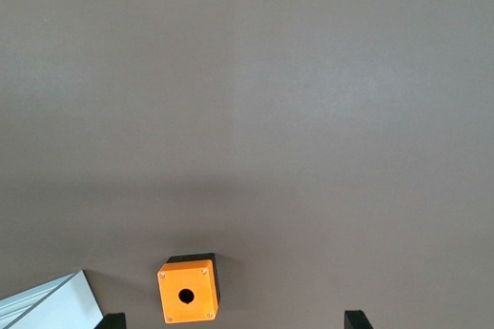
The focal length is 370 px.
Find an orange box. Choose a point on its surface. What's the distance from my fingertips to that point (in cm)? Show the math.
Where the fingertips would meet: at (236, 318), depth: about 16.4 cm
Orange box: at (187, 279), depth: about 50.6 cm
Ahead = object depth - fingertip depth = 50.6 - 16.4 = 34.2 cm
Right of the fingertips: about -9.0 cm
Down from the fingertips: about 7.2 cm
Distance = sqrt(ahead^2 + right^2 + down^2) = sqrt(34.2^2 + (-9.0)^2 + 7.2^2) = 36.1 cm
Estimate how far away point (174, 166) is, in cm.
54.6
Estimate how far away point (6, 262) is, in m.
0.576
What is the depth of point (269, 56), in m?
0.519
